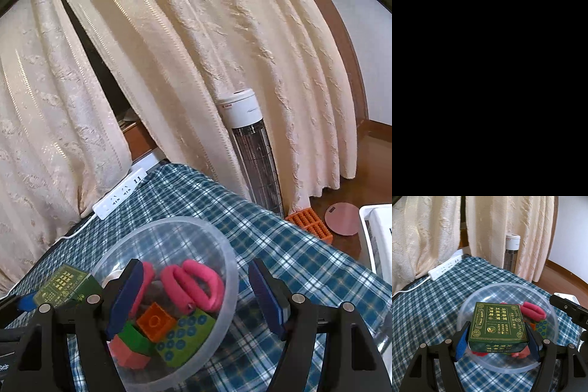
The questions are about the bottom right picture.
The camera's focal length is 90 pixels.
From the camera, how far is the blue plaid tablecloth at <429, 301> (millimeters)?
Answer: The camera depth at the blue plaid tablecloth at <429, 301> is 266 mm.
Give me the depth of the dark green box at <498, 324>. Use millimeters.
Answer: The dark green box at <498, 324> appears at a camera distance of 102 mm.
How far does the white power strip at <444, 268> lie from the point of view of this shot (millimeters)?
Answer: As far as I can tell, the white power strip at <444, 268> is 376 mm from the camera.
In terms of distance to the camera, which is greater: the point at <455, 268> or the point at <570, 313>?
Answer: When the point at <455, 268> and the point at <570, 313> are compared by camera distance, the farther is the point at <455, 268>.
